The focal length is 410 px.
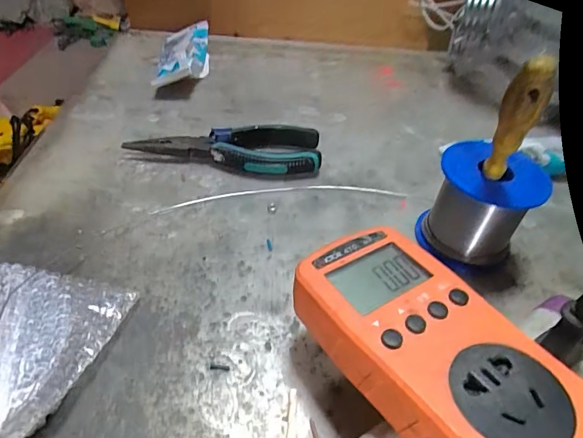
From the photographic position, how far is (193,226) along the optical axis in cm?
29.1

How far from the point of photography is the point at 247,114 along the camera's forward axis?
0.405 metres

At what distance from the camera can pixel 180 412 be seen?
0.653ft

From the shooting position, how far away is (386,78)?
0.503m

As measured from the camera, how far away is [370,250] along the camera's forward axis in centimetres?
21.0

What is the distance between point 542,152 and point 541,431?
0.931ft

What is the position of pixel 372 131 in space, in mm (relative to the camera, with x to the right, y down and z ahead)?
(79, -85, 401)

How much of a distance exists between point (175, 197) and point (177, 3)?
1.464 feet

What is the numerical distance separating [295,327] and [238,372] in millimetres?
41

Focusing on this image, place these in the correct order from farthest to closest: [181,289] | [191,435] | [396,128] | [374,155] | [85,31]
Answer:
1. [85,31]
2. [396,128]
3. [374,155]
4. [181,289]
5. [191,435]

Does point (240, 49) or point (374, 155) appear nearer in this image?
point (374, 155)

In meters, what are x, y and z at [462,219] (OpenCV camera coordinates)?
(0.114, 0.001, 0.276)

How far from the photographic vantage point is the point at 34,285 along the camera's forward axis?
223 millimetres

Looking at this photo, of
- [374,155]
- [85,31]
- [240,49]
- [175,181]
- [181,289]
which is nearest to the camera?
[181,289]

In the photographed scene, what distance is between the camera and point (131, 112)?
39.3cm

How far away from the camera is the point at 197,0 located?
0.577 meters

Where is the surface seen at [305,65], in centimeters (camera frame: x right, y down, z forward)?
(1.7, -18.3, 49.5)

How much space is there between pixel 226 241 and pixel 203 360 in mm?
87

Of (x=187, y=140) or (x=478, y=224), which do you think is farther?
(x=187, y=140)

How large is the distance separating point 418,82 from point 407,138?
13.4cm

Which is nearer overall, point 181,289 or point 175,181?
point 181,289

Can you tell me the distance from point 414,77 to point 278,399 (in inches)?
16.98

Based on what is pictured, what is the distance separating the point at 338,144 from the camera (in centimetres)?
38.2
